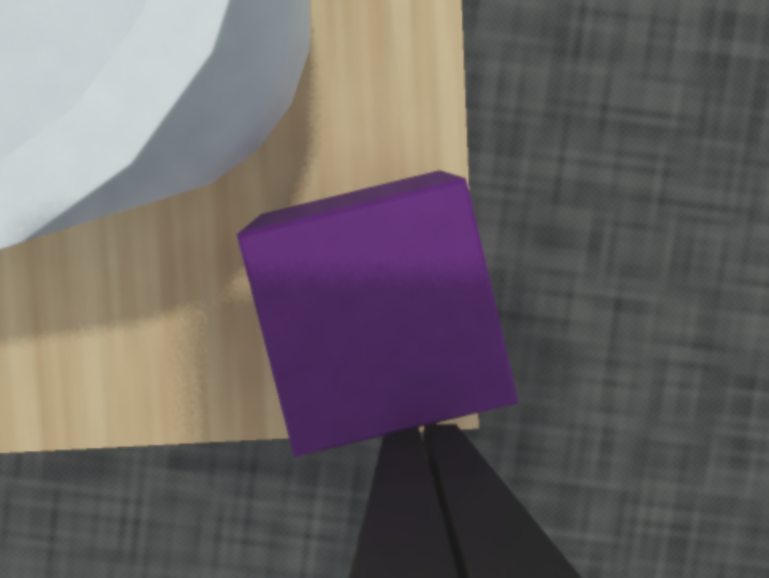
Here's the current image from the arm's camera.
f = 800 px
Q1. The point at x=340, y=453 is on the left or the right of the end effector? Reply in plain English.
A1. Left for the point at x=340, y=453.

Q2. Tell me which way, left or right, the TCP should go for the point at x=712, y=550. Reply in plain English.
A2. Right, as far as I can tell.

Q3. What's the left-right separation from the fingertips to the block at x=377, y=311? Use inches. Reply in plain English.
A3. I'd say 0.3 in to the left.

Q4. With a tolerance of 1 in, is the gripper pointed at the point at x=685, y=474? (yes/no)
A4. no

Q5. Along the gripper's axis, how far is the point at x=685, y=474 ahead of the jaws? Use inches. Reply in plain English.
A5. 1.1 in more.

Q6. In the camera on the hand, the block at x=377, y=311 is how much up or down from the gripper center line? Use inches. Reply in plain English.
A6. Move 1.1 in up.

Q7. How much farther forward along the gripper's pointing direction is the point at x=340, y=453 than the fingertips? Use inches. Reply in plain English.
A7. 1.1 in.

